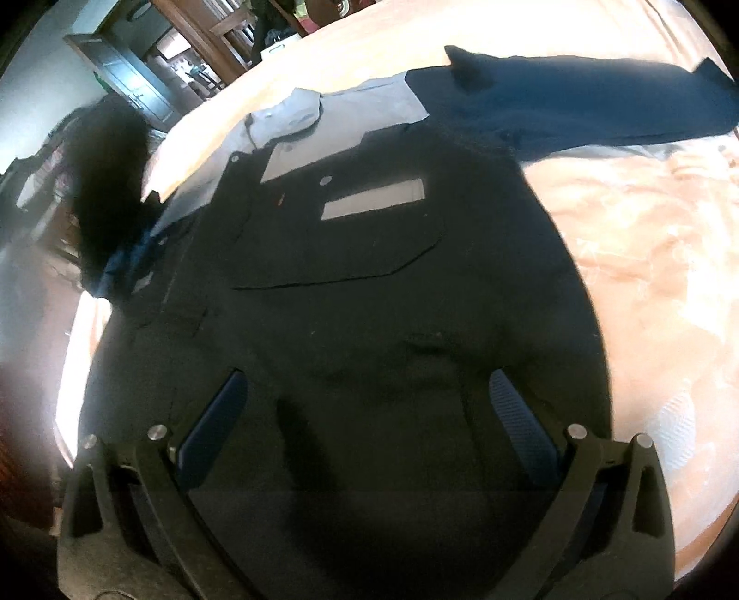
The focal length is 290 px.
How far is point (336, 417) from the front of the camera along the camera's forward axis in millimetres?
140

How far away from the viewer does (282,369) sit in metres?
0.162

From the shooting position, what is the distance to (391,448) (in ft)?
0.406

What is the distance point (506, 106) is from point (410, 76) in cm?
15.5

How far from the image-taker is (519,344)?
12.8 cm

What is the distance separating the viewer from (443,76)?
0.255 meters

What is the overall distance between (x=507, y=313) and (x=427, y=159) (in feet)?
0.452

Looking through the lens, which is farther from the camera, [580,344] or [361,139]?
[361,139]

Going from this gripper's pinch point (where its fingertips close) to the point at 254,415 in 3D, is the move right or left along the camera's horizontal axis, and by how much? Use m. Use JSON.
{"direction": "left", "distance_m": 0.068}

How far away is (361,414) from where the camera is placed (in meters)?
0.137

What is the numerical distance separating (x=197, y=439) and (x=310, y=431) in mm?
79

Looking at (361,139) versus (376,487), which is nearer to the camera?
(376,487)

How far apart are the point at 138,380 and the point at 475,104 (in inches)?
16.33

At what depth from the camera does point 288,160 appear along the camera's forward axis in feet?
0.933

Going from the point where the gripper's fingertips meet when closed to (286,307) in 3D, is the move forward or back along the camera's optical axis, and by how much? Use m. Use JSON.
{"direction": "forward", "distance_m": 0.055}

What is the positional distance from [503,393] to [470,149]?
18.5cm

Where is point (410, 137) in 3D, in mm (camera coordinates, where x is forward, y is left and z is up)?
(223, -40, 145)

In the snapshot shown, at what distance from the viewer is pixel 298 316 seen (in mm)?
178

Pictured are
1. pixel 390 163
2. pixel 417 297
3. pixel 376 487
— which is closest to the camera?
pixel 376 487

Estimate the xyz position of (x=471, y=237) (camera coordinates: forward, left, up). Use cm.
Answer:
(16.3, -6.5, 3.8)

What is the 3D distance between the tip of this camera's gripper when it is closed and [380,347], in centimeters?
2.6

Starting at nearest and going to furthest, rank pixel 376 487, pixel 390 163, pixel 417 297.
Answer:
pixel 376 487
pixel 417 297
pixel 390 163

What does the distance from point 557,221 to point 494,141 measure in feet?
0.298

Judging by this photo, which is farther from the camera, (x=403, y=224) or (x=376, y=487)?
(x=403, y=224)

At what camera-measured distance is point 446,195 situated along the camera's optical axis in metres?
0.182

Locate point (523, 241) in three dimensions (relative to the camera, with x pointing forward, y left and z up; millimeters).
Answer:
(149, -95, 35)

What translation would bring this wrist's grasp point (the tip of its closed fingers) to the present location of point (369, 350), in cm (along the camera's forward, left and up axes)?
(2.4, -0.1, 0.9)
